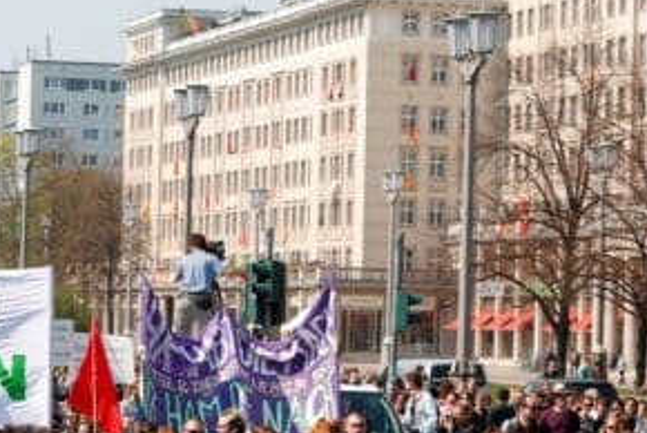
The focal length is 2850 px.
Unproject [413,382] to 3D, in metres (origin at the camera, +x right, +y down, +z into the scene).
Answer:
(1.13, 2.07, 35.63)

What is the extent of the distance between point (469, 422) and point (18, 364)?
28.8 ft

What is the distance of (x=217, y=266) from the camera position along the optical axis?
32100mm

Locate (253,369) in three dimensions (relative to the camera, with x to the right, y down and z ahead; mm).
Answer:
(-655, 1427, 26621)

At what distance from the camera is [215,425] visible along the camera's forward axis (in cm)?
2672

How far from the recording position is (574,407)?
1312 inches

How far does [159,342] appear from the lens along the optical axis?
26303 mm

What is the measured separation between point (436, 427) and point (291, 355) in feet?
20.4

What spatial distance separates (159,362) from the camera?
86.7 ft

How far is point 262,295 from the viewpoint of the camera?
35.8 meters

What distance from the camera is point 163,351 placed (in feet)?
86.5

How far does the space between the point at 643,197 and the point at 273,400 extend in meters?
54.1

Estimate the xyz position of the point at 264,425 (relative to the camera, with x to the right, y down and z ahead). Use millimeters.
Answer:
(-547, 1934, 26431)

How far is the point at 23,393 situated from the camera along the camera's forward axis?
2148 centimetres

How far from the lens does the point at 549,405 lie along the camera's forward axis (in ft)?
97.1
